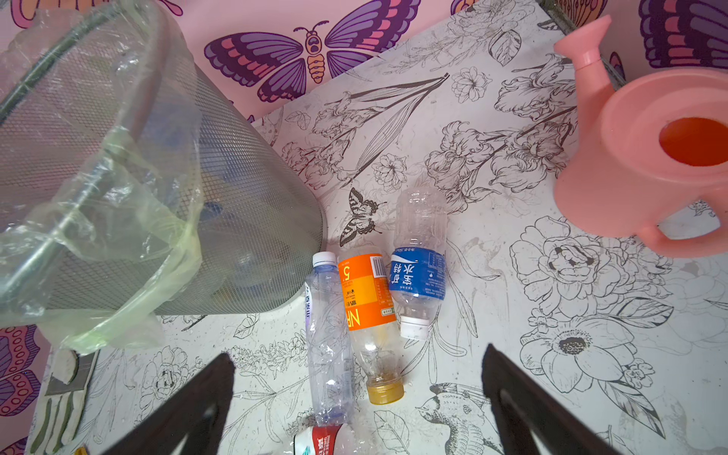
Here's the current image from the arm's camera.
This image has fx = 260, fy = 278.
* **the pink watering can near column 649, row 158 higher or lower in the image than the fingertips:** higher
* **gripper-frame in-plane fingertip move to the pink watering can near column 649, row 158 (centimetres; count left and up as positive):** -21.5, 4.3
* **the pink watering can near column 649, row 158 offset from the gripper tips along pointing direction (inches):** 5.1
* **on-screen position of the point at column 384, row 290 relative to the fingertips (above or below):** above
